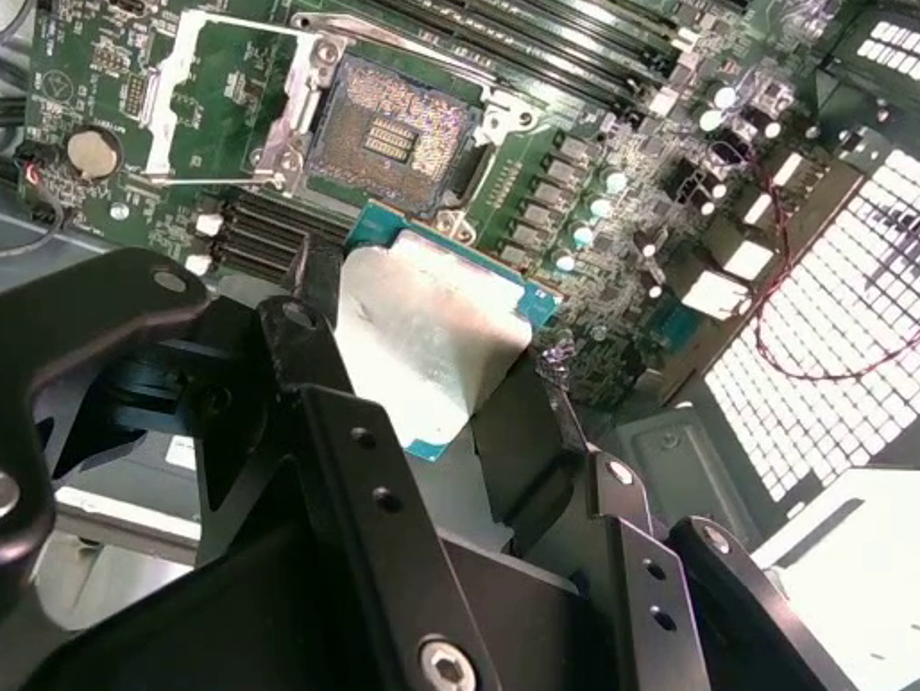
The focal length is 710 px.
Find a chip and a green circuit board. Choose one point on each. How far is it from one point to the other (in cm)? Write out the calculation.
Chip: pixel (394, 136), depth ≈ 28.8 cm
Green circuit board: pixel (609, 34), depth ≈ 26.3 cm
Offset in the image plane ≈ 8.5 cm
Depth offset = 28.8 - 26.3 = 2.5 cm
Straight-line distance = sqrt(offset in the image plane^2 + depth offset^2) = sqrt(8.5^2 + 2.5^2) = 8.9 cm
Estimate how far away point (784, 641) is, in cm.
9.5
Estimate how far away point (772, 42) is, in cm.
26.5
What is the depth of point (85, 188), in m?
0.307
